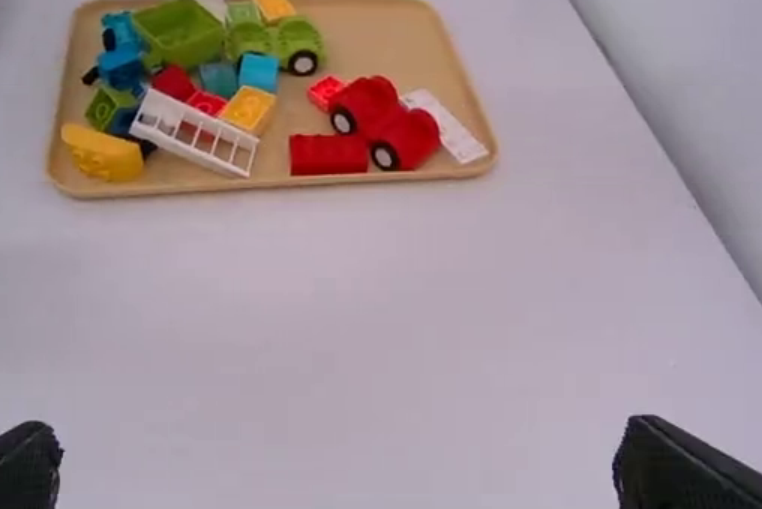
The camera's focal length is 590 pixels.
For the yellow block seen at x=111, y=158, the stationary target, which direction must the blue block seen at x=257, y=68 be moved horizontally in the image?
=> left
Estimate the width of the red block seen at x=314, y=153: is it below 0.05 meters? (yes/no)
=> Yes
If the robot picked up the yellow block seen at x=111, y=158, which horizontal direction would it need to carry it to reach the red block seen at x=314, y=153?
=> right
State whether the tan tray seen at x=393, y=38 lies to the right or left of the yellow block seen at x=111, y=158 as seen in the image.
=> right
In the image, going from the yellow block seen at x=111, y=158 to the tan tray seen at x=393, y=38, is the direction up or down?
=> up
With respect to the yellow block seen at x=111, y=158, does the blue block seen at x=257, y=68 appear down or up in the frame?
=> up
Take the red block seen at x=314, y=153 as the reference point: in the frame, is the blue block seen at x=257, y=68 up or down from it?
=> up
